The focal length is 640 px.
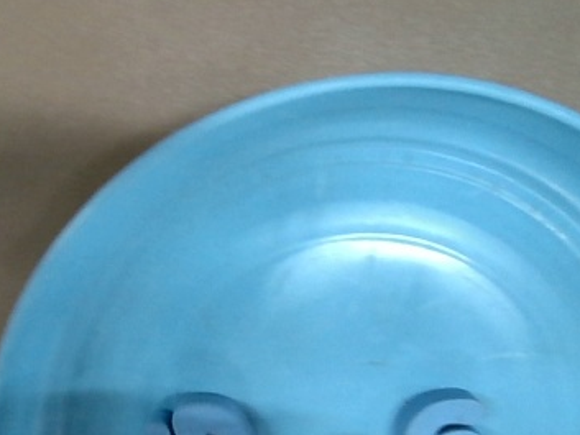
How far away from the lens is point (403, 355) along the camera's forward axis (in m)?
0.17

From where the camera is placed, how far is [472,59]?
0.17 metres

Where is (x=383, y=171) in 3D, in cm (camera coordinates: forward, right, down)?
(16.1, 2.3, -1.1)

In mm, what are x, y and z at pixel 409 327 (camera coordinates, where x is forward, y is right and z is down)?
(173, 32, 30)

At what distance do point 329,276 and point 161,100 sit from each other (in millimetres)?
63

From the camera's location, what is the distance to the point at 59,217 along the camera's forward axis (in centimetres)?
16.4

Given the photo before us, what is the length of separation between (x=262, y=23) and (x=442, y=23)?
4.6 centimetres

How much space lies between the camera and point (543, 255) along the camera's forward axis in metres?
0.17

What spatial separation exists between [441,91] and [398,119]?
0.01m

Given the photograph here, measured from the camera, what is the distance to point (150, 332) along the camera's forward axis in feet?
0.53

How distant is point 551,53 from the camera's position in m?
0.17

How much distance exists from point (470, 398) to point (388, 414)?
0.02 m

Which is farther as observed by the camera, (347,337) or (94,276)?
(347,337)

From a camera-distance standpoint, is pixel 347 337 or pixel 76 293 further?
pixel 347 337

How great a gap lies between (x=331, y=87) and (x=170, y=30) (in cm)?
4.7

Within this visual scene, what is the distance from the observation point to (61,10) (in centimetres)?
15.9

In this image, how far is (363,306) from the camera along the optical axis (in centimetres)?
17.0

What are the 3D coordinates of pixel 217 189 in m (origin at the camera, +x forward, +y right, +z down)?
(0.152, -0.018, -0.007)

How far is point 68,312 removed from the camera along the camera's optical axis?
147mm

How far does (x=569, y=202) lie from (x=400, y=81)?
0.180 feet
